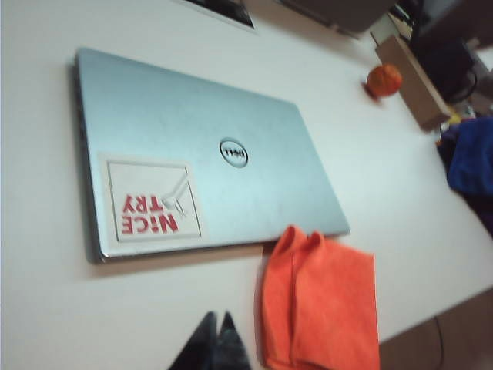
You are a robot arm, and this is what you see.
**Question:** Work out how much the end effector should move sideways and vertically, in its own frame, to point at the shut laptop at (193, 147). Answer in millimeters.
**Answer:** Left: 58 mm, down: 68 mm.

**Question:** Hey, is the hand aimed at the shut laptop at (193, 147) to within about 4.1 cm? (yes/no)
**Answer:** No.

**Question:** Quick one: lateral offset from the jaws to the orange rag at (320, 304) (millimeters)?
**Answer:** Right: 79 mm.

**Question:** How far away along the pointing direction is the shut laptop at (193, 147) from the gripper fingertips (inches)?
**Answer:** About 11.3 in.

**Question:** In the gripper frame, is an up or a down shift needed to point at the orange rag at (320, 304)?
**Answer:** Down.

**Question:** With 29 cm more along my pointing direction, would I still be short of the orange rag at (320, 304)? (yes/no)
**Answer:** No.

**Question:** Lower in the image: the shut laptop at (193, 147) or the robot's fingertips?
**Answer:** The robot's fingertips.

